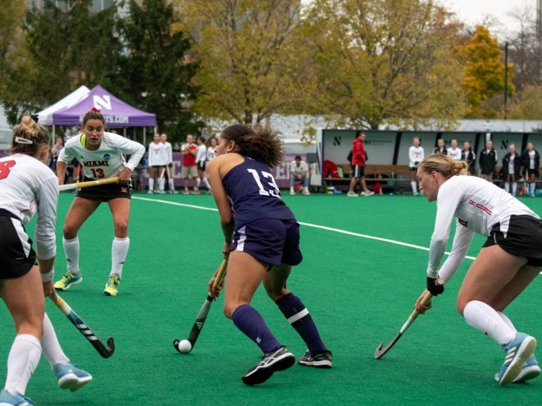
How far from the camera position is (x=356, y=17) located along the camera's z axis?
4079cm

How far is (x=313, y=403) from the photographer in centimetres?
578

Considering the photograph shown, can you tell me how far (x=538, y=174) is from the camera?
33890 millimetres

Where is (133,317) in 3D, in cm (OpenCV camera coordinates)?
(-123, 103, 872)

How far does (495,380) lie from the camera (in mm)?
6477

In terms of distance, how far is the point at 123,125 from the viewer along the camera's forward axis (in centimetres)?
3045

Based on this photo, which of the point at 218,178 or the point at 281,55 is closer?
the point at 218,178

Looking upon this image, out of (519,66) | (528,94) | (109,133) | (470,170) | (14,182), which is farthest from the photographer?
(519,66)

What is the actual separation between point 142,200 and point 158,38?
14.1 meters

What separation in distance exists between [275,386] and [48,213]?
184 centimetres

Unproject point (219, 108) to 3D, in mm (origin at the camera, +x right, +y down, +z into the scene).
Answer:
(-2131, -3902, 40133)

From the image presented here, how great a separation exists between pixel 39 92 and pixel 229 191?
123 feet

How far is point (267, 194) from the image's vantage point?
21.2 feet

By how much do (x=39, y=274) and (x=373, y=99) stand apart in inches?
1435

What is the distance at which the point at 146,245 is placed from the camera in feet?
49.2

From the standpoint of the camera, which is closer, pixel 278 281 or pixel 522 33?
pixel 278 281

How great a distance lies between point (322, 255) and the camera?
46.0ft

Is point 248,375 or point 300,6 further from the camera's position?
point 300,6

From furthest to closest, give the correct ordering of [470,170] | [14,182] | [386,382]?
[470,170] → [386,382] → [14,182]

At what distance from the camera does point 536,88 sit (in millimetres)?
64321

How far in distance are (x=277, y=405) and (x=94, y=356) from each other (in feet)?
6.25

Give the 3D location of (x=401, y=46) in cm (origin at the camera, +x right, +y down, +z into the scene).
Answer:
(548, -656, 4119)

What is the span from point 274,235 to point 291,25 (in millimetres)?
34731
